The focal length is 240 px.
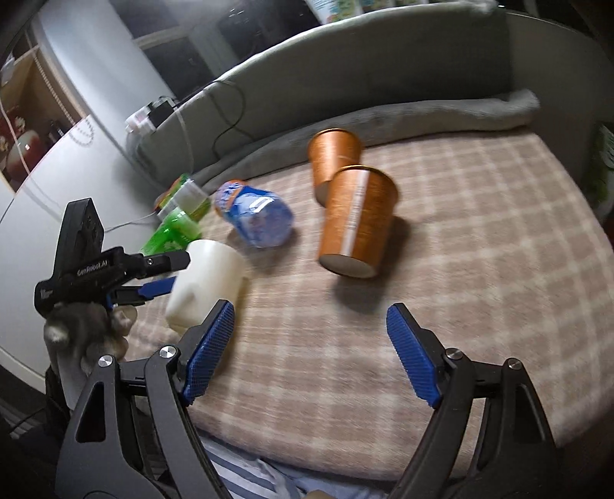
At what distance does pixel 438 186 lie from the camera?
0.235m

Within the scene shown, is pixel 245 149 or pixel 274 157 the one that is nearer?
pixel 274 157

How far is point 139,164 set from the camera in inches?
19.03

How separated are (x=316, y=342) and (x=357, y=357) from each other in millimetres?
39

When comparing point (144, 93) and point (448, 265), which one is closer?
point (448, 265)

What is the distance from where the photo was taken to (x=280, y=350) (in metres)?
0.201

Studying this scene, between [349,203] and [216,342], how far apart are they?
147mm

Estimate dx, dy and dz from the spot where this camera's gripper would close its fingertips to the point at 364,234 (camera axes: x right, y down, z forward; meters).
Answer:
(0.042, -0.043, 0.052)

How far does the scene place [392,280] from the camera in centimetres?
19.7

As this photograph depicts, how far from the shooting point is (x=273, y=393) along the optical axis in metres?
0.176

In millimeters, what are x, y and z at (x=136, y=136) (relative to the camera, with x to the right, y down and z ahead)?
(-507, -311, 503)

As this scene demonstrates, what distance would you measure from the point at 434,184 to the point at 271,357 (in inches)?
9.94

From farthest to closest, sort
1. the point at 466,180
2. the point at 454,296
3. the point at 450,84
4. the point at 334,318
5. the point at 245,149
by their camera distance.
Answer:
the point at 245,149 > the point at 450,84 > the point at 466,180 > the point at 334,318 > the point at 454,296

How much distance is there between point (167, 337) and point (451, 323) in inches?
13.50

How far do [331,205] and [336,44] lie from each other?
258 mm

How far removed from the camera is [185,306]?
0.642 ft

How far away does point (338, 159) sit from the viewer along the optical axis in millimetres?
251

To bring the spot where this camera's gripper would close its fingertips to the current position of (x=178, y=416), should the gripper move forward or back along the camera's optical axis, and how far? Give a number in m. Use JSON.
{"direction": "back", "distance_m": 0.088}

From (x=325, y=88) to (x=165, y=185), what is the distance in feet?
1.611

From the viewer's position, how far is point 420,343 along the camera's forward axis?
0.078m

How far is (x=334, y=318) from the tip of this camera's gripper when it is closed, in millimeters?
79

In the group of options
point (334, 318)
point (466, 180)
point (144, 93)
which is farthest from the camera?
point (144, 93)

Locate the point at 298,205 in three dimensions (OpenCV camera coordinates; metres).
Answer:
(-0.015, -0.051, 0.324)

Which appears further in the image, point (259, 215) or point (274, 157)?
point (274, 157)

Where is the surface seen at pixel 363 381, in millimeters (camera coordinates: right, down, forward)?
(41, 105, 154)

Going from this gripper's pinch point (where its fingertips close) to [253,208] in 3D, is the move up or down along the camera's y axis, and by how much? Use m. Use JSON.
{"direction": "up", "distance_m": 0.073}

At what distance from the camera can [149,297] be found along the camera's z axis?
23.2cm
